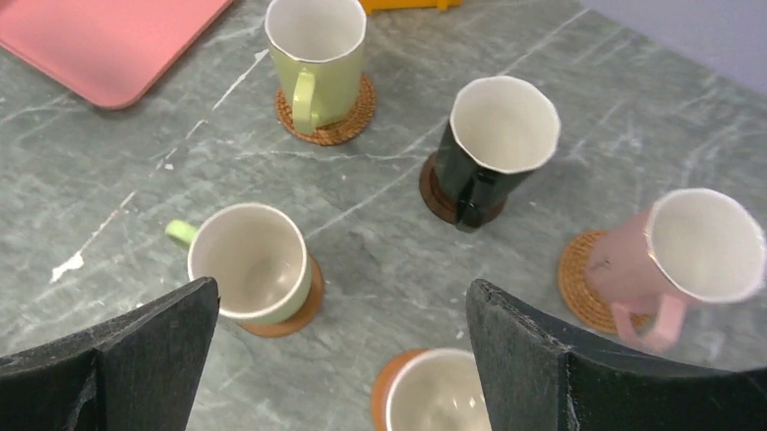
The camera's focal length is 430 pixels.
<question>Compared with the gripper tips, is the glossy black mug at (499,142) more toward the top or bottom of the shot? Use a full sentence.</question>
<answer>The glossy black mug at (499,142) is nearer the top of the shot than the gripper tips.</answer>
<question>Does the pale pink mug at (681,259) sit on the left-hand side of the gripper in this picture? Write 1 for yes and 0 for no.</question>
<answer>0</answer>
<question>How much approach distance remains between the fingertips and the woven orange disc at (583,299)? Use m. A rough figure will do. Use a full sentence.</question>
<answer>For the fingertips to be even with the woven orange disc at (583,299), the arm must advance 0.12 meters.</answer>
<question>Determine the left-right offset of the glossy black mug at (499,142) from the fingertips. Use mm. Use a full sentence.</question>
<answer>The left-right offset of the glossy black mug at (499,142) with respect to the end effector is 119 millimeters to the right.</answer>
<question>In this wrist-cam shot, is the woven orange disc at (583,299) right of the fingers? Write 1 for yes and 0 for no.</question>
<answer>1</answer>
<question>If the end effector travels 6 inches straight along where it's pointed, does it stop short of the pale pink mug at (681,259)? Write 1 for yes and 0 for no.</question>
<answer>0</answer>
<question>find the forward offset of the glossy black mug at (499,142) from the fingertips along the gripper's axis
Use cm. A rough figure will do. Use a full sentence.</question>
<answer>The axial distance from the jaws to the glossy black mug at (499,142) is 20 centimeters.</answer>
